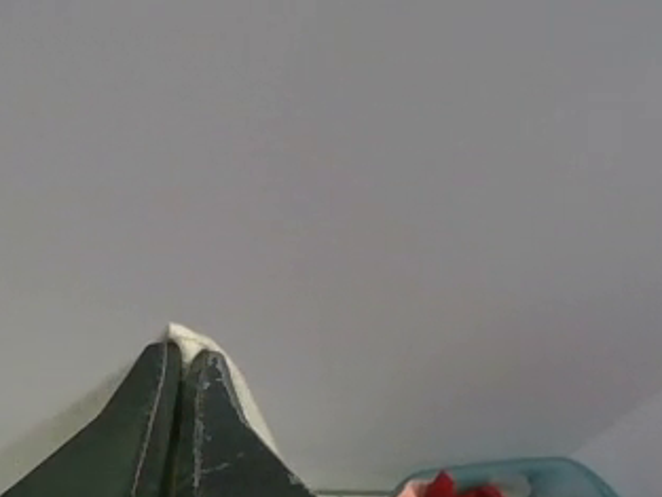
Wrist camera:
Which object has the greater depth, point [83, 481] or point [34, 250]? point [34, 250]
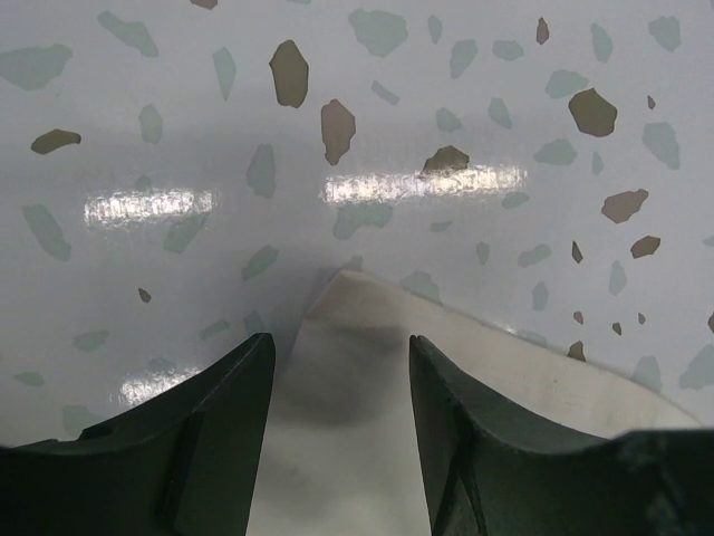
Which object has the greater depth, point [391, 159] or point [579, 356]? point [579, 356]
